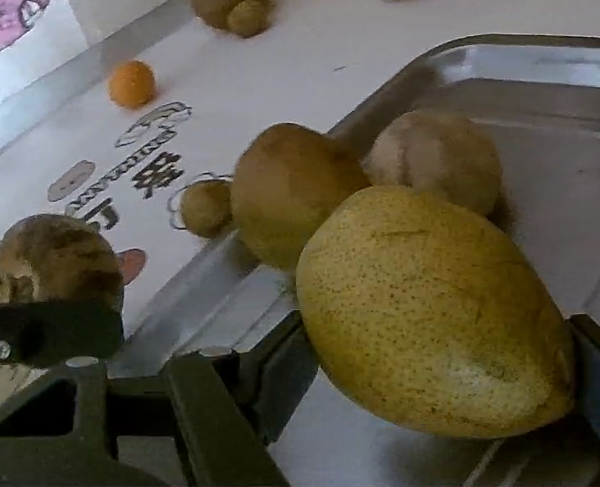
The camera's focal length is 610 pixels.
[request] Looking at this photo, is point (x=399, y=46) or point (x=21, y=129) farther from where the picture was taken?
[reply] Point (x=21, y=129) is further.
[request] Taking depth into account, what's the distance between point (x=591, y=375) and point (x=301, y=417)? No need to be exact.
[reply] That's roughly 113mm.
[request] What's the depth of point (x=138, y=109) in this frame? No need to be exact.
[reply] Roughly 440mm from the viewpoint.
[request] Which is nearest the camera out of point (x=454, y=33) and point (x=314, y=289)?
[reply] The nearer one is point (x=314, y=289).
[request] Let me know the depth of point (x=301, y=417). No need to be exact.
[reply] About 198mm from the camera.
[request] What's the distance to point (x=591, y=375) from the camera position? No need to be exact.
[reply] Around 105mm.
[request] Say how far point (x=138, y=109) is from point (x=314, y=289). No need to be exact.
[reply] The distance is about 353mm.
